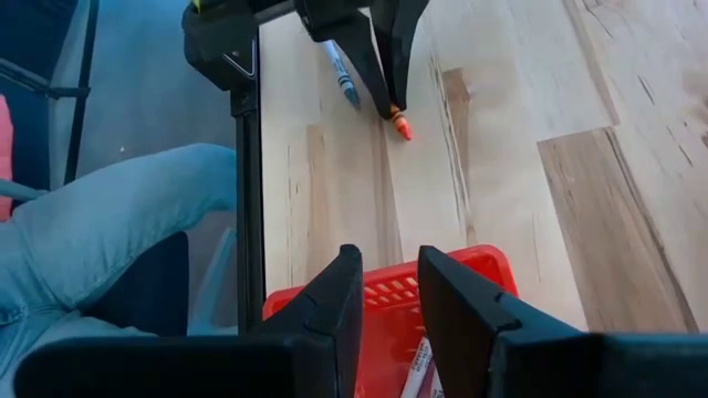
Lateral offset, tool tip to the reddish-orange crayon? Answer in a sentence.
Seen from the wrist camera, the reddish-orange crayon is offset from the fingertips by 0.014 m to the right.
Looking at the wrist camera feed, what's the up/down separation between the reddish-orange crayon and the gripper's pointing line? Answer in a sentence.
In the gripper frame, the vertical correction needed to align with the reddish-orange crayon is 0.021 m up.
